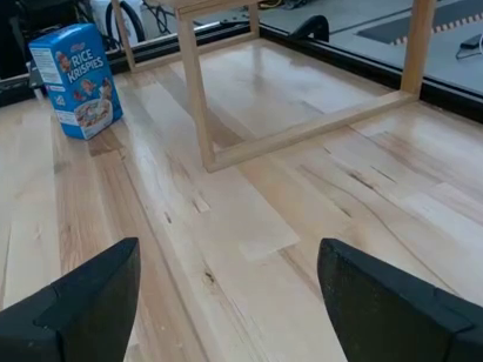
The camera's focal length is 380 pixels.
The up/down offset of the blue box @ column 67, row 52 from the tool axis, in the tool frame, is 5.3 centimeters up.
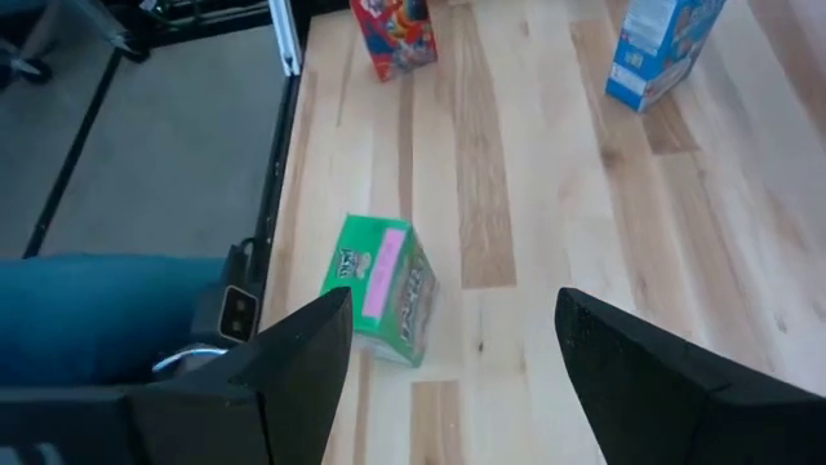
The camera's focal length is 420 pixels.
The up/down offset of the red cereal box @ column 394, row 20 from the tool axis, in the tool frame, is 11.5 centimeters up.
